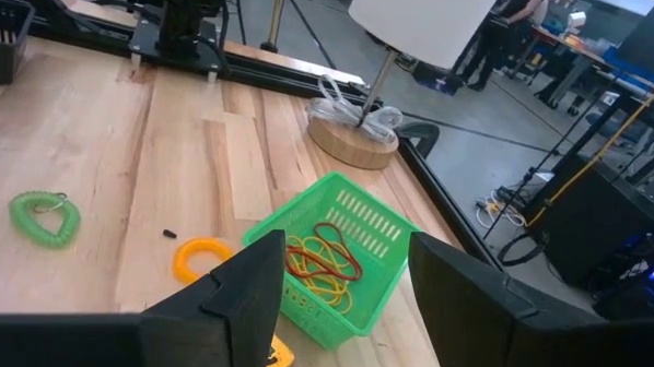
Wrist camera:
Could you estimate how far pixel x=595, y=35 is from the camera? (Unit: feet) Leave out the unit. 14.6
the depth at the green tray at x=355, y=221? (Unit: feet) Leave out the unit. 1.2
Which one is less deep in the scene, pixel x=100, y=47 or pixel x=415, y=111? pixel x=100, y=47
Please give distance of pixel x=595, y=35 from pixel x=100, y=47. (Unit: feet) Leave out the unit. 18.6
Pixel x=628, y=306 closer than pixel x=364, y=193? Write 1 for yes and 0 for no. 0
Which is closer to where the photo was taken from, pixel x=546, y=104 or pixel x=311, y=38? pixel x=311, y=38
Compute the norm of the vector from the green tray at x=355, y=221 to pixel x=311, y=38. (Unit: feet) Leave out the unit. 11.9
